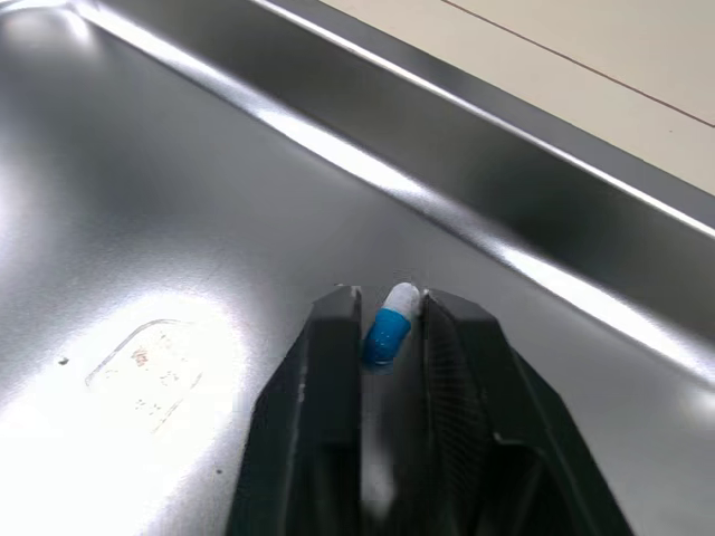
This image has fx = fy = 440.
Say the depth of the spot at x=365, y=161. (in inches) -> 4.9 inches.
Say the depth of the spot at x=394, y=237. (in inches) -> 4.6 inches.
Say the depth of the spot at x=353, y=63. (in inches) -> 4.6 inches.
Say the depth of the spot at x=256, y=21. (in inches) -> 4.9 inches.
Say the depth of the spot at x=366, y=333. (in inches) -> 4.0 inches.
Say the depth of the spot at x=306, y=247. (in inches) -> 4.5 inches.
